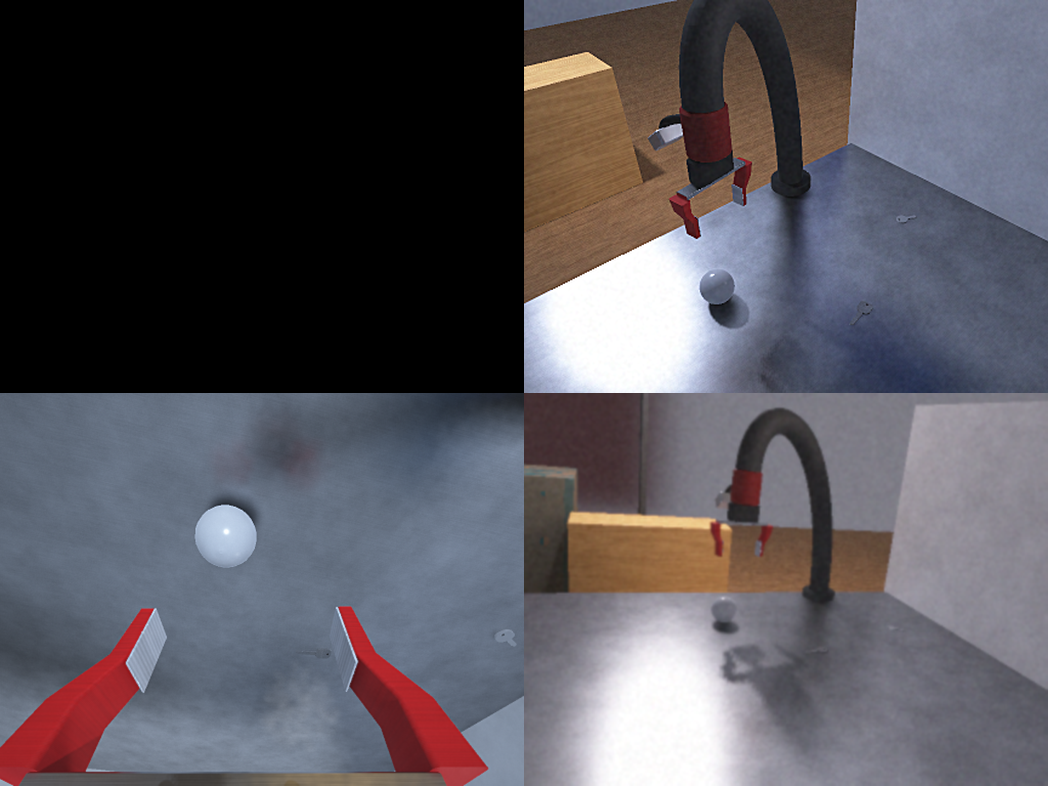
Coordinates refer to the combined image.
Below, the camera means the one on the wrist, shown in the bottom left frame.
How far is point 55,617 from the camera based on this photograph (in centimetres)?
35.1

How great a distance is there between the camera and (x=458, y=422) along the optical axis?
0.628ft

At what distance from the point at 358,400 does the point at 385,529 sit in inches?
4.56

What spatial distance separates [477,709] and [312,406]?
1.909ft

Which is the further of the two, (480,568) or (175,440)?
(480,568)

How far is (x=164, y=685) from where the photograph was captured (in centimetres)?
45.1

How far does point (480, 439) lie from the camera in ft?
0.65

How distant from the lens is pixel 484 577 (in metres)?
0.28

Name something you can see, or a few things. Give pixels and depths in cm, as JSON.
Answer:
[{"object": "ball", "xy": [225, 535], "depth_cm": 20.2}, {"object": "key", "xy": [505, 637], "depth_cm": 33.1}]

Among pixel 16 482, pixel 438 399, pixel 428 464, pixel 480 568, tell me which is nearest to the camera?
pixel 438 399

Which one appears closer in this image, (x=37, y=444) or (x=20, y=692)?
(x=37, y=444)

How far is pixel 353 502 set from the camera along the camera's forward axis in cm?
23.3

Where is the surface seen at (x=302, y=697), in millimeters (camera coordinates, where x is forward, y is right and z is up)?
(457, 76, -202)

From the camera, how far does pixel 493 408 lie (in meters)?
0.19

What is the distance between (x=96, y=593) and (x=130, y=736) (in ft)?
1.56

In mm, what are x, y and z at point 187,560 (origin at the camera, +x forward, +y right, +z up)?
(281, -86, 34)

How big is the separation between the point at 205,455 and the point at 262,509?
6.9 centimetres

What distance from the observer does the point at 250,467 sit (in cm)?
21.8
